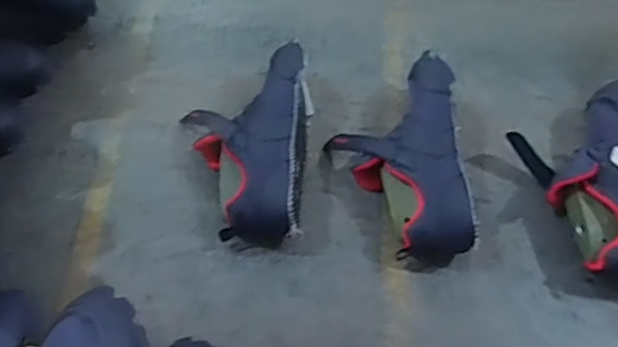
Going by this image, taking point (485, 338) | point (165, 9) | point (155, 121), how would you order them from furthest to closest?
point (165, 9), point (155, 121), point (485, 338)

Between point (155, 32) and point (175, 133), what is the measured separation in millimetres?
192

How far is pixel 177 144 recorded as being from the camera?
816mm

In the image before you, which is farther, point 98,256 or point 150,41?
point 150,41

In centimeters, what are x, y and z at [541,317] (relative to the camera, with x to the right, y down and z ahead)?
(26.1, 16.4, 75.6)

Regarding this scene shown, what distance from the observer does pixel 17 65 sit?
2.451ft

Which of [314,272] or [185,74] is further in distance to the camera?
[185,74]

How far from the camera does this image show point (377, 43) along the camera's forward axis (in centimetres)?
98.9

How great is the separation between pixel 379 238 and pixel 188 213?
0.763ft

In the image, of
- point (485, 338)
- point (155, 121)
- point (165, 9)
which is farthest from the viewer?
point (165, 9)

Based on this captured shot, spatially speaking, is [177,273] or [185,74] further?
[185,74]

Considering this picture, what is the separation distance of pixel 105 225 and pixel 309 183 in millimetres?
258

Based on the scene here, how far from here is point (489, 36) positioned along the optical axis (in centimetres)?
99.7

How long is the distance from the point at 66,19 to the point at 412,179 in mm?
468

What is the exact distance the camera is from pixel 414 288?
75.0 centimetres

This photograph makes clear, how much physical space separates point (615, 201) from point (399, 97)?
0.972 ft

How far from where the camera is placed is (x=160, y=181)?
78.7cm

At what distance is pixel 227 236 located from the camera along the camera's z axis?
0.75m

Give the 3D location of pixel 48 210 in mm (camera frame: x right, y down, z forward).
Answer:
(-307, 43, 733)

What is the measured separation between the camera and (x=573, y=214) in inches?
31.39

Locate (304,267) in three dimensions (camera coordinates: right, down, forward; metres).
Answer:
(-0.005, 0.109, 0.746)

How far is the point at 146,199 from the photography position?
30.40 inches

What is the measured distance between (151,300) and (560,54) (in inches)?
27.62
